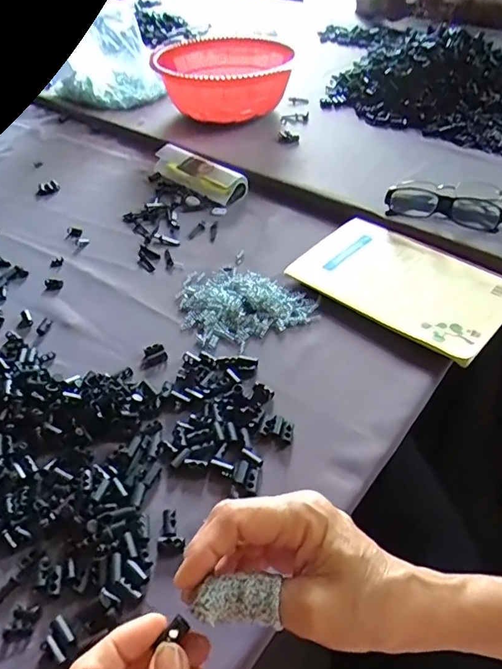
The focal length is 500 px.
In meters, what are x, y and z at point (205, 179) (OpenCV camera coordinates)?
(-0.063, -0.214, 0.683)

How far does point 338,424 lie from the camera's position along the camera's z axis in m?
0.400

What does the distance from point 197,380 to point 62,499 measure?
5.61 inches

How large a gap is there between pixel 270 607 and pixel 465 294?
1.362ft

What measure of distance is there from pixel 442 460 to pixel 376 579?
58.3 centimetres

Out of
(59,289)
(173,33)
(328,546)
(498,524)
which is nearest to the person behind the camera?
(328,546)

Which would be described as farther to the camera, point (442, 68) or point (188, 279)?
point (442, 68)

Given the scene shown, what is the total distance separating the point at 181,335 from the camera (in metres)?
0.489

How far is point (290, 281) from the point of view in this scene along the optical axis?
0.532 meters

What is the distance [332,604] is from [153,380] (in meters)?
0.264

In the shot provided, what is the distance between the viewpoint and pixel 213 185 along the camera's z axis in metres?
0.682

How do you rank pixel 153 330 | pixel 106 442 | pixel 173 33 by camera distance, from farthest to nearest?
1. pixel 173 33
2. pixel 153 330
3. pixel 106 442

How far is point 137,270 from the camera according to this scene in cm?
57.3

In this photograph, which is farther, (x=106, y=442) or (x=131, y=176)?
(x=131, y=176)

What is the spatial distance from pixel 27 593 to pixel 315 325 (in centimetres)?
32.0

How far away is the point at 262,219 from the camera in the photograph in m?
0.638

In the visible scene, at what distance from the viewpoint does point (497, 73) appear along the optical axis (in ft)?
2.914

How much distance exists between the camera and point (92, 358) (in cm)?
47.5

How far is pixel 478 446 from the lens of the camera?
71.1 centimetres

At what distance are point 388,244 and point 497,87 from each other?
49.6cm

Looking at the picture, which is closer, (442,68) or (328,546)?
(328,546)

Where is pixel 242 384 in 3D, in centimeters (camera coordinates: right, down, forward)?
(-0.8, 4.3, 43.1)

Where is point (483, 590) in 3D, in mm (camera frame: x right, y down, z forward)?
(115, 127, 246)
